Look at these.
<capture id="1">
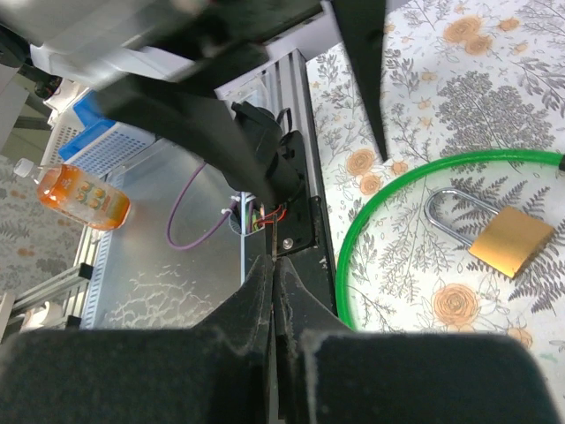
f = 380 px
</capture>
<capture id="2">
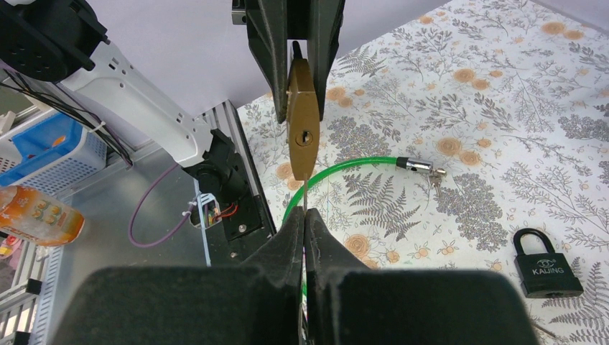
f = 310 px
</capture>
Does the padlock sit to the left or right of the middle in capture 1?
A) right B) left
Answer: A
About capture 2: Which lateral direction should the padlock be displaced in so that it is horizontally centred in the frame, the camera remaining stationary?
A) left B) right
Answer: A
